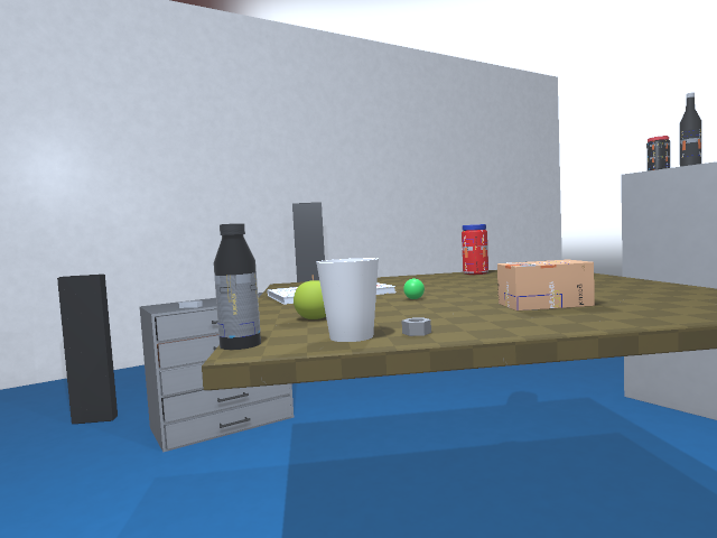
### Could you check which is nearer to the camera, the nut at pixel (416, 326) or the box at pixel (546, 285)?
nut

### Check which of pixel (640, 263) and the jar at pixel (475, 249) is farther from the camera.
pixel (640, 263)

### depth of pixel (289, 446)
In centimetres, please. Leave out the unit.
192

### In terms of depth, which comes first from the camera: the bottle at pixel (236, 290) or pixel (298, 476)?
bottle at pixel (236, 290)

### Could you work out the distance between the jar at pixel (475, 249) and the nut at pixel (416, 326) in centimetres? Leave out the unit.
79

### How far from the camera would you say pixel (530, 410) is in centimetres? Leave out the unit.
215

